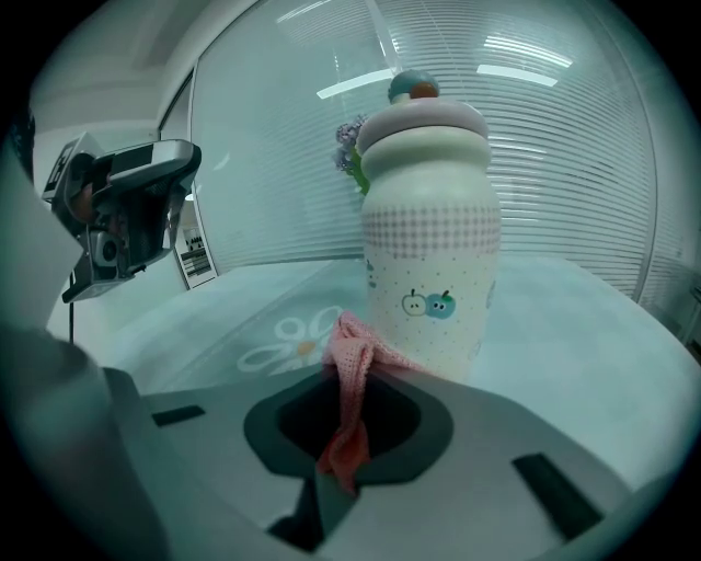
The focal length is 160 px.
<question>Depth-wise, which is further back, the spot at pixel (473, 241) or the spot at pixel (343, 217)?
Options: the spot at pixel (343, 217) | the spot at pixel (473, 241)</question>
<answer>the spot at pixel (343, 217)</answer>
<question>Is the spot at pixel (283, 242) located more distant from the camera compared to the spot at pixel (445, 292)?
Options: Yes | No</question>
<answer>Yes</answer>
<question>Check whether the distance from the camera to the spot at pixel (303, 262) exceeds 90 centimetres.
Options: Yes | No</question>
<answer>No</answer>
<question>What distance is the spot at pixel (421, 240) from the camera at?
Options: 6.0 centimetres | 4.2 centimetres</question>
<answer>6.0 centimetres</answer>
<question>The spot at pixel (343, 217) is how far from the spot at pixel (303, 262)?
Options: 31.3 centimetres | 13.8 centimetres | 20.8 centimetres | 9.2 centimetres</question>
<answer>20.8 centimetres</answer>
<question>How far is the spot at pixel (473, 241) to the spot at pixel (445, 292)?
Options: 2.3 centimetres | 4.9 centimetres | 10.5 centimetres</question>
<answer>2.3 centimetres</answer>
